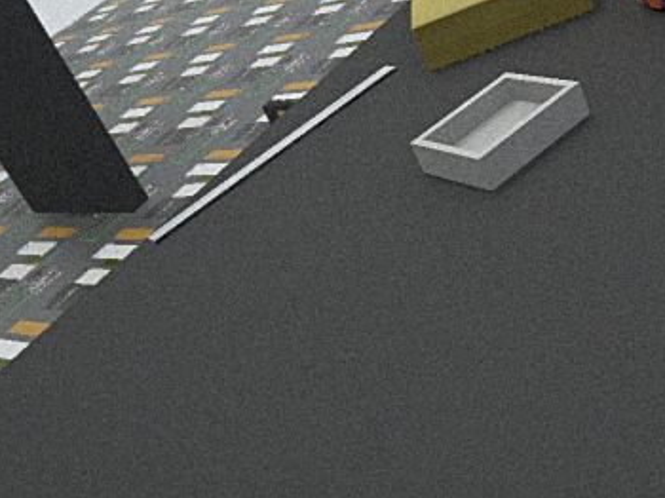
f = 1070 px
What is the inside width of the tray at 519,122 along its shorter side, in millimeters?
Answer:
approximately 49 millimeters
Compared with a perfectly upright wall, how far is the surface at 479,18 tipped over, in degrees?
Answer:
approximately 0°
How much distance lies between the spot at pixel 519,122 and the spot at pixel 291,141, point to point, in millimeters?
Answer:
approximately 191 millimeters
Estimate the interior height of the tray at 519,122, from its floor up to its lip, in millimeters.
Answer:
approximately 14 millimeters
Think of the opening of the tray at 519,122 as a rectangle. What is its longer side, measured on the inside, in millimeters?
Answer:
approximately 63 millimeters
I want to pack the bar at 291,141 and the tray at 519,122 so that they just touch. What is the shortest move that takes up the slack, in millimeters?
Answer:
approximately 132 millimeters
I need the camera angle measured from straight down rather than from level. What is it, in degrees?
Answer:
approximately 63°
